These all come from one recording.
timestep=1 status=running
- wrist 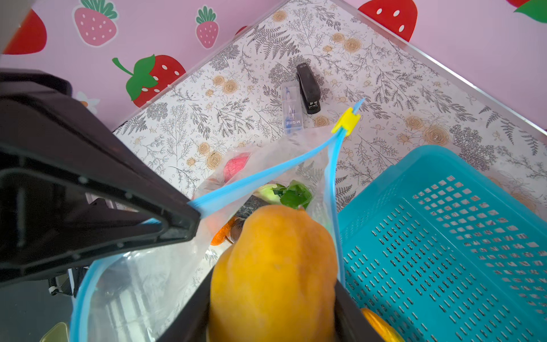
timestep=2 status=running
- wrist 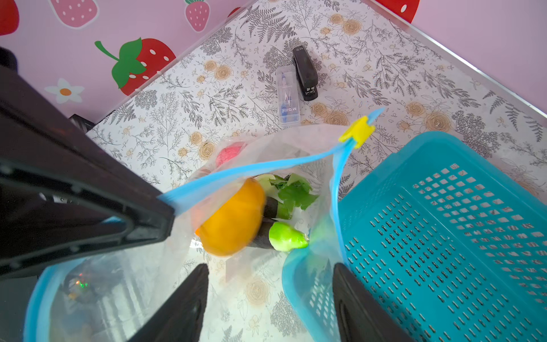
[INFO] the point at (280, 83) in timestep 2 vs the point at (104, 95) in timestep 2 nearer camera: the point at (280, 83) in timestep 2
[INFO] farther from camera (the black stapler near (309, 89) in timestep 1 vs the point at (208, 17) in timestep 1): the point at (208, 17) in timestep 1
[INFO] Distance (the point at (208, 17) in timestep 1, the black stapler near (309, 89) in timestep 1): 35.1 cm
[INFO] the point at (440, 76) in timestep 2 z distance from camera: 36.2 cm
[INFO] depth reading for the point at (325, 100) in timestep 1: 41.9 cm
